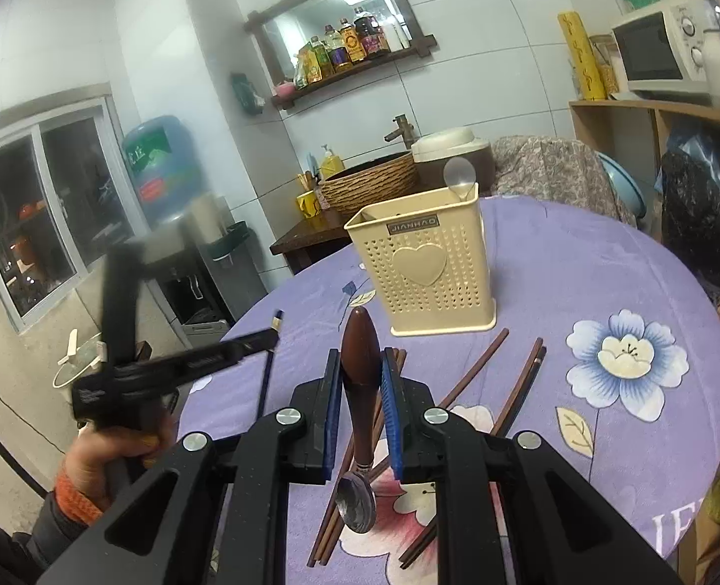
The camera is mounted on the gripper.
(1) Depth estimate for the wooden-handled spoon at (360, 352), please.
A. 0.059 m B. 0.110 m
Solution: B
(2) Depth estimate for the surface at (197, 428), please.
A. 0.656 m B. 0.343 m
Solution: B
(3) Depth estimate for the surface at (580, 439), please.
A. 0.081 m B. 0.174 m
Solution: B
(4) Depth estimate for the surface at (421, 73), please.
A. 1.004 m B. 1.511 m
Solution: A
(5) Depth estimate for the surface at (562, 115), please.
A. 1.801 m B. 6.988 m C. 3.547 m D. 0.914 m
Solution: D
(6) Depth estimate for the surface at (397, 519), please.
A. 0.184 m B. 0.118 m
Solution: A
